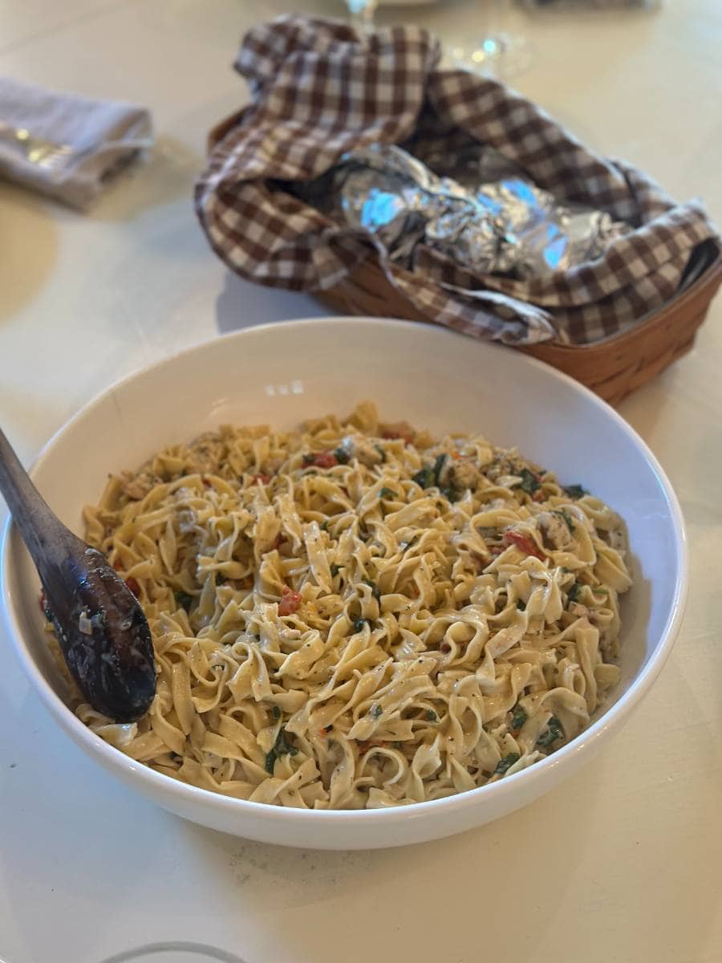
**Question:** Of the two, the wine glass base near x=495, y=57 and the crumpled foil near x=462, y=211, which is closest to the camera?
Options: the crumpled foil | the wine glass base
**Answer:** the crumpled foil

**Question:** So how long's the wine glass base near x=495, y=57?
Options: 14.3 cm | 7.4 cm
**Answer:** 7.4 cm

